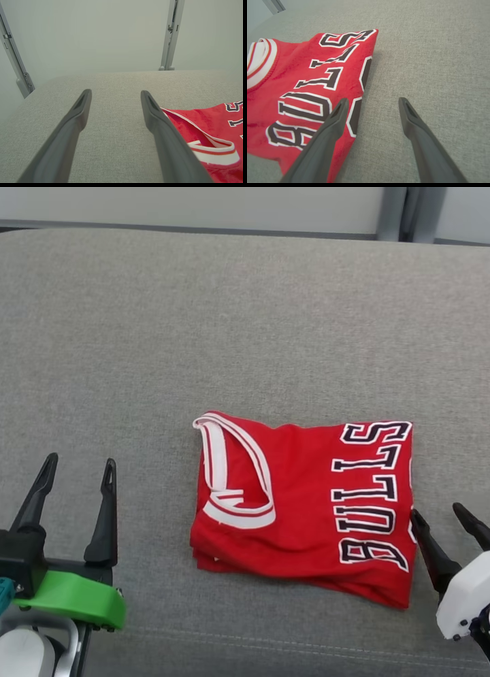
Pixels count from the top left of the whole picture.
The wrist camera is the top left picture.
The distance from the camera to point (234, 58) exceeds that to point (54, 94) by 499 millimeters.
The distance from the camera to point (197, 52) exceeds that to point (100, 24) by 129 millimeters.
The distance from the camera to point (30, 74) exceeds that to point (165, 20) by 120 millimeters.
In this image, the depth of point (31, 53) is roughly 769 millimeters.
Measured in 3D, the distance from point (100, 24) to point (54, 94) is 536 millimeters.
